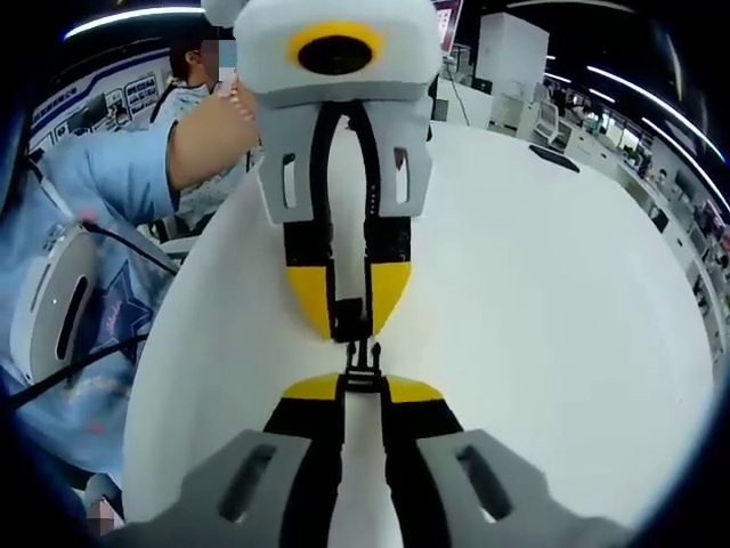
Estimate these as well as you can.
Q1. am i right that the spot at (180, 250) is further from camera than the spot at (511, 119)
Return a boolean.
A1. False

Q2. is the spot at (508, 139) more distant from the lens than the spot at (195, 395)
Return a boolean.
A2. True

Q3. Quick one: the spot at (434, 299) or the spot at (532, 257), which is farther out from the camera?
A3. Between the spot at (532, 257) and the spot at (434, 299), the one lying at greater depth is the spot at (532, 257).

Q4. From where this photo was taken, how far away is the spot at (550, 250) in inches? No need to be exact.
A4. In camera coordinates, the spot at (550, 250) has a depth of 8 inches.

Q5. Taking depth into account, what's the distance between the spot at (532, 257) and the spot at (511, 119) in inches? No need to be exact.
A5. A straight line from the spot at (532, 257) to the spot at (511, 119) would be 181 inches long.

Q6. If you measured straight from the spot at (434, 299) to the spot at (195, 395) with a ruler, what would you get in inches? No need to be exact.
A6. In the real scene, the spot at (434, 299) and the spot at (195, 395) are separated by 7 inches, point to point.

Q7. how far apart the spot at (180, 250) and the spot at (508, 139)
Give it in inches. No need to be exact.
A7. Going straight from the spot at (180, 250) to the spot at (508, 139) covers 34 inches.

